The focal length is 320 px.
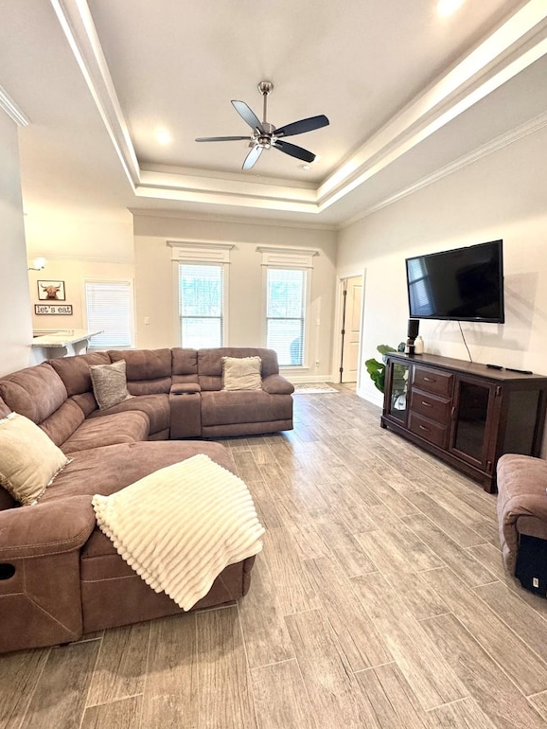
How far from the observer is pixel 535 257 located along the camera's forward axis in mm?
2790

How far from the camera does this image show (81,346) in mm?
4613

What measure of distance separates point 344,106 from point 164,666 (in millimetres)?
4309

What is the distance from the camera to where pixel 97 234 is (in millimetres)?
6635

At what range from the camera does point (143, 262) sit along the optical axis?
5.20m

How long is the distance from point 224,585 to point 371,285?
4.59m

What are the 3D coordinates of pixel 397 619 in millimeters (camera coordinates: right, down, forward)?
(586, 1205, 1598)

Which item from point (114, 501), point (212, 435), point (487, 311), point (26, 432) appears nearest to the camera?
point (114, 501)

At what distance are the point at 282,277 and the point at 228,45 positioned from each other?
3784mm

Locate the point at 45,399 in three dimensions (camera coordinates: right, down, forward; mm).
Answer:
(-1751, 257, 2390)

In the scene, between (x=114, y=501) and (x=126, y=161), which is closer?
(x=114, y=501)

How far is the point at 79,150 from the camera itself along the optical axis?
10.6 feet

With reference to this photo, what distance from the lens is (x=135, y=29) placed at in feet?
7.06

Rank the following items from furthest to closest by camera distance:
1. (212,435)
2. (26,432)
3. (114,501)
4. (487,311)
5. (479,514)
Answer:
(212,435), (487,311), (479,514), (26,432), (114,501)

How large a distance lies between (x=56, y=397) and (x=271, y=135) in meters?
2.89

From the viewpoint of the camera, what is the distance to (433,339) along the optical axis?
391cm

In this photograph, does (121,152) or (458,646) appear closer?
(458,646)

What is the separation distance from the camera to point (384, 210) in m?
4.70

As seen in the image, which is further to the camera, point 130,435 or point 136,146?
point 136,146

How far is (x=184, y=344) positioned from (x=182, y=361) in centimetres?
172

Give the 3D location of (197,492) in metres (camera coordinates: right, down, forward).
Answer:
(-0.38, 0.63, 1.60)

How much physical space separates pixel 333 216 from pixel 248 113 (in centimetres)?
333

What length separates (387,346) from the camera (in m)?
4.61
